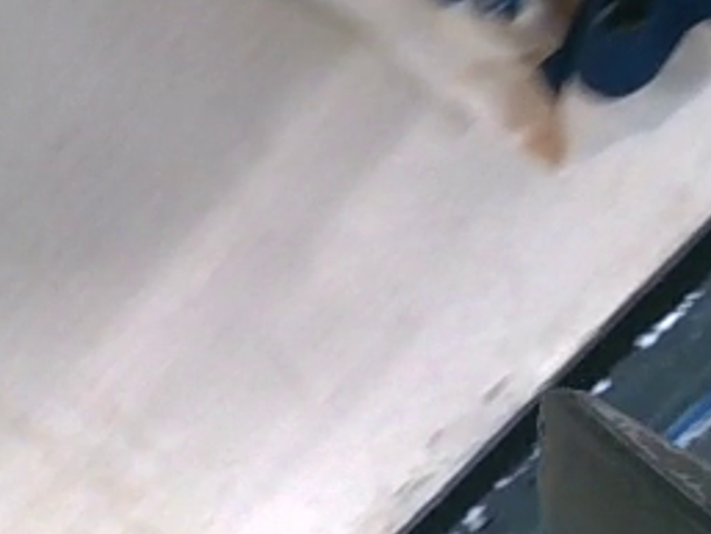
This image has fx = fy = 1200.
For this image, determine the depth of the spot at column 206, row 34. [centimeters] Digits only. 17.7
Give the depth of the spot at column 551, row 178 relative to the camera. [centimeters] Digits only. 25.9
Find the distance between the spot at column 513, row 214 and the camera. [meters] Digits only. 0.260
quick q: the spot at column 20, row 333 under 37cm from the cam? Yes.
